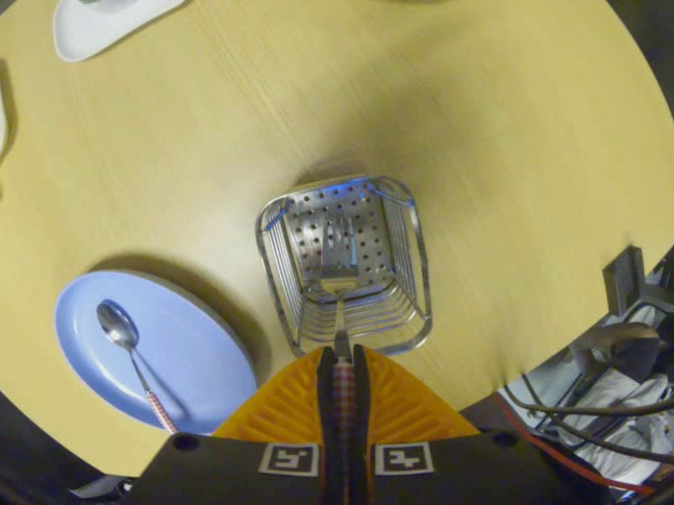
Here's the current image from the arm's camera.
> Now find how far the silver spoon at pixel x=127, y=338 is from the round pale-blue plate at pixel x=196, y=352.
7.0 cm.
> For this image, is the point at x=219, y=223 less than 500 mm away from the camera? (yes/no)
Yes.
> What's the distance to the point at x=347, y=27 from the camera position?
21.8 cm.
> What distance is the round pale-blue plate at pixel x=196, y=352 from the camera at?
28.1 cm.
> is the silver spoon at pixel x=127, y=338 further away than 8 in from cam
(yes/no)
Yes.
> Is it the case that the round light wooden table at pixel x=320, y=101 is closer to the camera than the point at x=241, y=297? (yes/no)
Yes.
